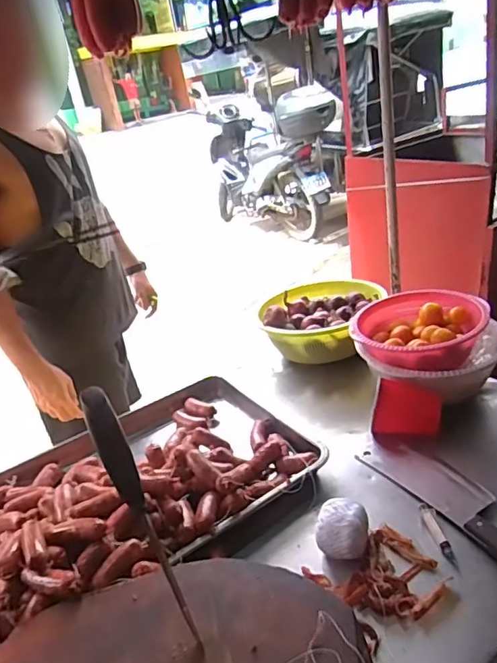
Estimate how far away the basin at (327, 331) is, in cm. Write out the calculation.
Edge pixels: (257, 317), (386, 294)
Actual span ≈ 29.0 cm
Span in the image = √((386 − 257)² + (317 − 294)²) = 131 px
Focal length ≈ 520 px
Distance = focal length × actual span / span in the image = 520 × 29.0 / 131 = 115.1 cm
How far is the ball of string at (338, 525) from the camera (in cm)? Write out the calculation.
Edge pixels: (341, 497), (341, 561)
Actual span ≈ 8.3 cm
Span in the image = 561 − 497 = 64 px
Distance = focal length × actual span / span in the image = 520 × 8.3 / 64 = 67.4 cm
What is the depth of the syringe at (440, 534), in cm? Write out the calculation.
Edge pixels: (423, 504), (456, 571)
Actual span ≈ 9.9 cm
Span in the image = √((456 − 423)² + (571 − 504)²) = 75 px
Distance = focal length × actual span / span in the image = 520 × 9.9 / 75 = 68.6 cm
